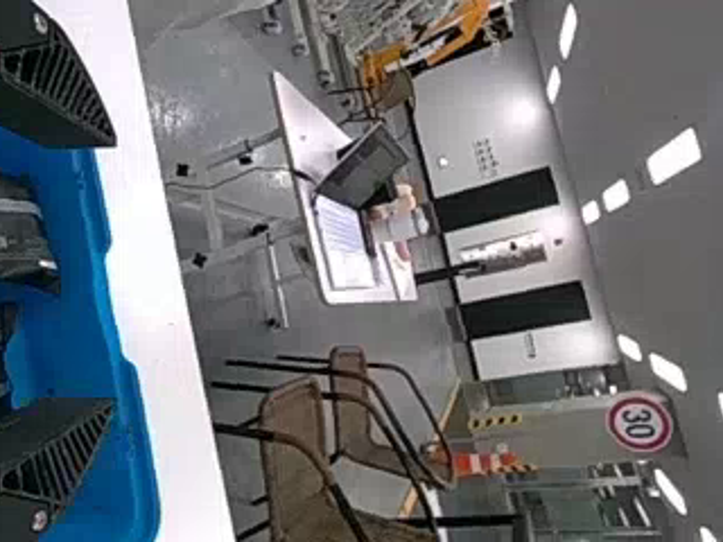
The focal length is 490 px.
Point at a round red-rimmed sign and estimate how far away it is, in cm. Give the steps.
Pixel: (640, 423)
Opposite edges: (640, 396), (640, 450)
Apparent size = 450 − 396 = 54 px
Real size ≈ 44.9 cm
Distance from the camera = focal length × real size / apparent size = 490 × 44.9 / 54 = 407.4 cm
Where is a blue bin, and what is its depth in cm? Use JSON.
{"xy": [68, 362], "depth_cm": 33.8}
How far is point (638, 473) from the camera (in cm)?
694.2
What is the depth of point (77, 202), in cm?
34.3
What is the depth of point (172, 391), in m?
0.489
